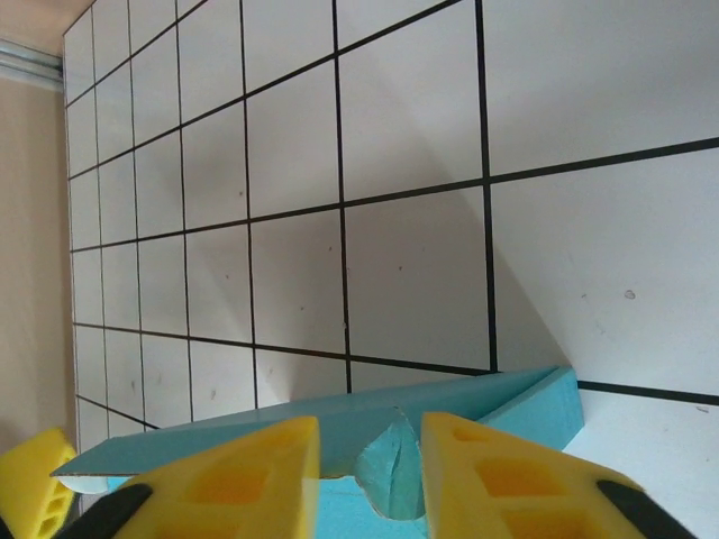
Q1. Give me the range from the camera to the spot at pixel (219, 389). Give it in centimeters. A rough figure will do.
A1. 39

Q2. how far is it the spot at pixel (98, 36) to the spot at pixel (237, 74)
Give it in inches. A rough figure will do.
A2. 12

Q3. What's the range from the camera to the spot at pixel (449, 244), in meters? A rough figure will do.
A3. 0.24

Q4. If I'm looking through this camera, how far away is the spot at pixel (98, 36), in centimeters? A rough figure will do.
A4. 53

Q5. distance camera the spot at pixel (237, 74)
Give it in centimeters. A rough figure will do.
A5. 36

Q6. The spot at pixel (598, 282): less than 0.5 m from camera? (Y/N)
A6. Y

